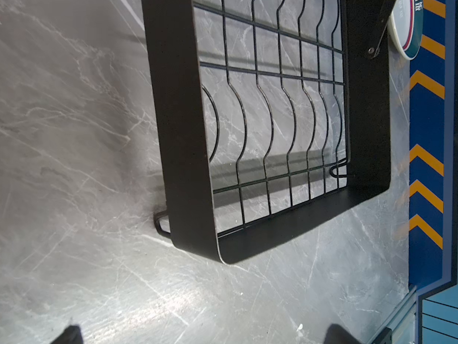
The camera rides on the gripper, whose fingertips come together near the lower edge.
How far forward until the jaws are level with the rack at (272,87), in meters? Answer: 0.223 m.
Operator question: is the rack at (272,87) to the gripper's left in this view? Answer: No.
